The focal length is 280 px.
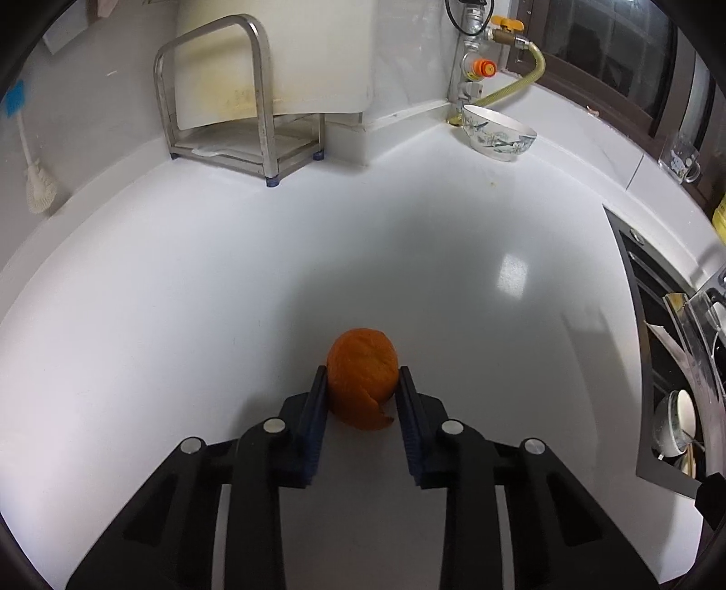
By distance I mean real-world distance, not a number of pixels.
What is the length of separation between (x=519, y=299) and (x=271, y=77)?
0.245 metres

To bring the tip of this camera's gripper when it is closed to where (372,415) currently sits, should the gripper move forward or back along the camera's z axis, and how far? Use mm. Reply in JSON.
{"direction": "back", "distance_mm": 31}

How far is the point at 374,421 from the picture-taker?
0.101 meters

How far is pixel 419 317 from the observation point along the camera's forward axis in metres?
0.155

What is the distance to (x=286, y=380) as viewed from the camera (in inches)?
4.98

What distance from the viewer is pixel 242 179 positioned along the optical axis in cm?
23.5

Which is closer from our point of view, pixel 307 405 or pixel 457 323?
pixel 307 405

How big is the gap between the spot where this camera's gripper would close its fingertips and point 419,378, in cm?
2.8

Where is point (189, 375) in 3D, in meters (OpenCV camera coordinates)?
(-0.090, 0.037, 0.121)

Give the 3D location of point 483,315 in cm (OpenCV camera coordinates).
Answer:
(7.3, 0.7, 15.9)

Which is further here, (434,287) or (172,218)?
(172,218)

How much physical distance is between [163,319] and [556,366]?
246 mm

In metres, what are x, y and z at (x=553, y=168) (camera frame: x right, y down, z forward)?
(0.341, -0.243, 0.368)

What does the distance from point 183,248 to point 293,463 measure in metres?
0.180

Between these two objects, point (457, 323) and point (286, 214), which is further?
point (286, 214)

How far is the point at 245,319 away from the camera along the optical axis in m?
0.145

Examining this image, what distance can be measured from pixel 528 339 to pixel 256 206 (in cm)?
22.6

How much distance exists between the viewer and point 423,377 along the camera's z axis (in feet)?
0.437

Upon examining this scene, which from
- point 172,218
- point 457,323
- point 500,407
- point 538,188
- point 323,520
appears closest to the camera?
point 323,520

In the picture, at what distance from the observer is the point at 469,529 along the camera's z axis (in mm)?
41

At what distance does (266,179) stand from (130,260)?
140mm

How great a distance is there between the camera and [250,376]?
0.412 ft

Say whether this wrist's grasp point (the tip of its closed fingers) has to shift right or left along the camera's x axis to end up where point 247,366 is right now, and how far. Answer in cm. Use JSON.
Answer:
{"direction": "left", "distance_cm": 5.8}

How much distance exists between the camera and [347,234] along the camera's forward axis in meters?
0.192

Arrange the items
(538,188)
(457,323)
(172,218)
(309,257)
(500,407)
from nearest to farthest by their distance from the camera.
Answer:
(500,407) → (457,323) → (309,257) → (172,218) → (538,188)

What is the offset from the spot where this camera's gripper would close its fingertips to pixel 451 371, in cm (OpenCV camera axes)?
(4.6, 0.0, 0.5)

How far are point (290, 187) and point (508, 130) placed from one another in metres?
0.282
